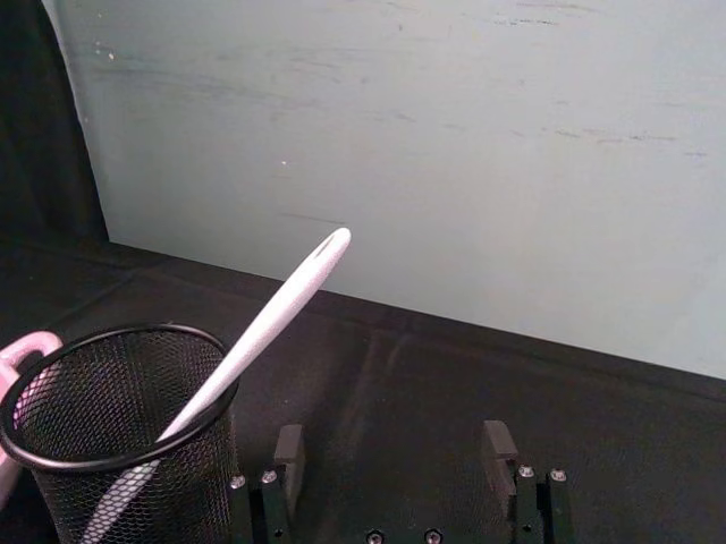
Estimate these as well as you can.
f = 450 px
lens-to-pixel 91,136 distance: 85.3 centimeters.
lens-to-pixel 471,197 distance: 68.4 centimeters.
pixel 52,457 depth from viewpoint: 15.4 centimeters.
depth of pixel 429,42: 60.7 centimeters.
